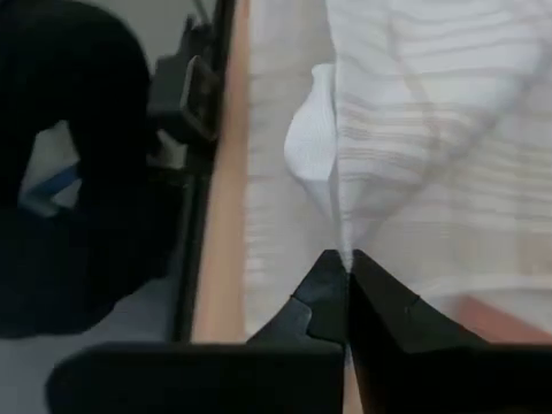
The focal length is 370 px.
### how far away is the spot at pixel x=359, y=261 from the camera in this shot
9.3 cm

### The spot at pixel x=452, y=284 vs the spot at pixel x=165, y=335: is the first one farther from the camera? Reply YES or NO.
NO

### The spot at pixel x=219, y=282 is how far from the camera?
24.2 cm

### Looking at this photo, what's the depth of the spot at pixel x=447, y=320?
6.4 cm

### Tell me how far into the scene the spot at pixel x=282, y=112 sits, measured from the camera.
26.1 cm

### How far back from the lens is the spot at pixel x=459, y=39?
23.3 cm

